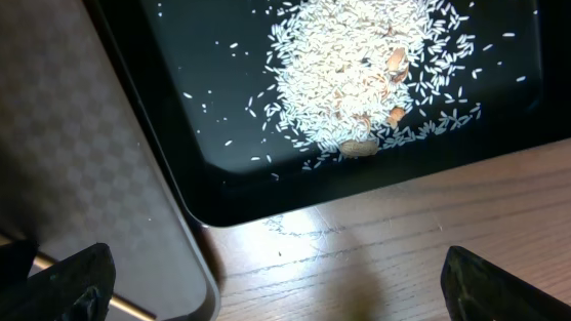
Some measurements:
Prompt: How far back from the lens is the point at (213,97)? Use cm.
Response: About 24.4 centimetres from the camera.

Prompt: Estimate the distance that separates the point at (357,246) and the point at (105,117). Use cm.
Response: Around 23.0 centimetres.

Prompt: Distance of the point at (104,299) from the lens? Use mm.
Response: 91 millimetres.

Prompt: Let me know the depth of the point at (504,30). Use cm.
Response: 22.7 centimetres.

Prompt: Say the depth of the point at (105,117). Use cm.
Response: 24.9 centimetres.

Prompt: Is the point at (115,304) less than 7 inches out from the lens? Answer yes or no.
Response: No.

